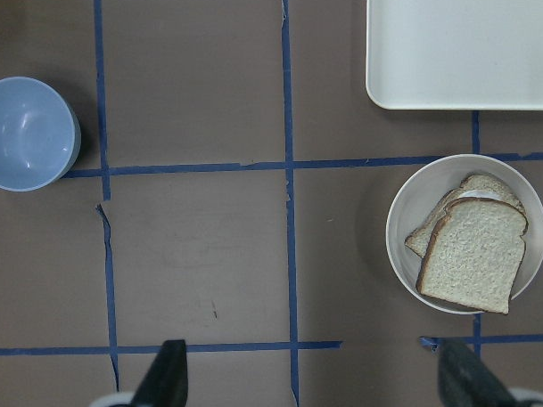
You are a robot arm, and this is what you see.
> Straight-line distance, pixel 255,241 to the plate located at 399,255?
0.186 meters.
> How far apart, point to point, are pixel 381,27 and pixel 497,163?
0.223 meters.
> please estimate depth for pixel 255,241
0.539 meters.
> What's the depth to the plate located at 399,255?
0.525 meters.
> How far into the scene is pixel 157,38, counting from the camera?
0.530 meters.
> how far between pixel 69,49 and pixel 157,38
0.115 meters.
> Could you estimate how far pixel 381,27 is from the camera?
0.521 meters.
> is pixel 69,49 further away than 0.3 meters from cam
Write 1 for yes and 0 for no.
1
